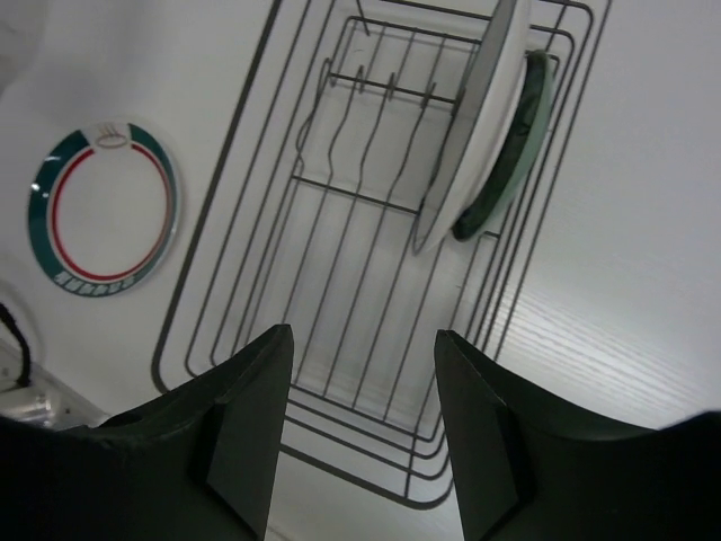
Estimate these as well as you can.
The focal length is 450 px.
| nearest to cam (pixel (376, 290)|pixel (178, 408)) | pixel (178, 408) |
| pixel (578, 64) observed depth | 406 millimeters |
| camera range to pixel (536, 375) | 391 millimeters |
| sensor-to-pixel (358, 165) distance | 442 millimeters |
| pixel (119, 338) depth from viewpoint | 482 millimeters |
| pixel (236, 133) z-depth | 474 millimeters |
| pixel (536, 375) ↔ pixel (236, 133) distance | 387 millimeters |
